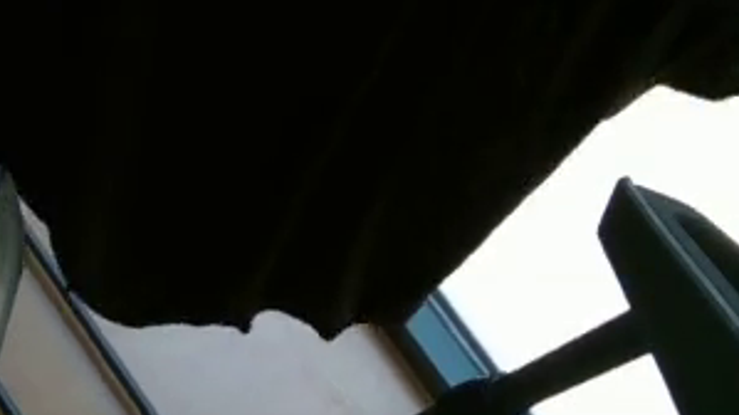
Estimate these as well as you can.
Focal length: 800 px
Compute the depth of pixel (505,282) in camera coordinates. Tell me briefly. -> The distance from the camera to pixel (505,282) is 1.44 metres.
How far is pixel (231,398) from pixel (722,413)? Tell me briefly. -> Measured point to point, pixel (231,398) and pixel (722,413) are 1.18 metres apart.
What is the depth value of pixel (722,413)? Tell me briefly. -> The estimated depth of pixel (722,413) from the camera is 0.10 metres.
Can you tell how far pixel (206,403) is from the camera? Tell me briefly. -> Measured from the camera, pixel (206,403) is 1.20 metres away.
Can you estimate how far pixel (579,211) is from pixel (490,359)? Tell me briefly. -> Measured in 3D, the distance from pixel (490,359) to pixel (579,211) is 0.33 metres.
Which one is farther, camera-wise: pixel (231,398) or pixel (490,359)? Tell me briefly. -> Between pixel (231,398) and pixel (490,359), the greater distance from the camera belongs to pixel (490,359).
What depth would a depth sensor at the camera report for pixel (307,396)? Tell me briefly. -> Pixel (307,396) appears at a camera distance of 1.28 metres.
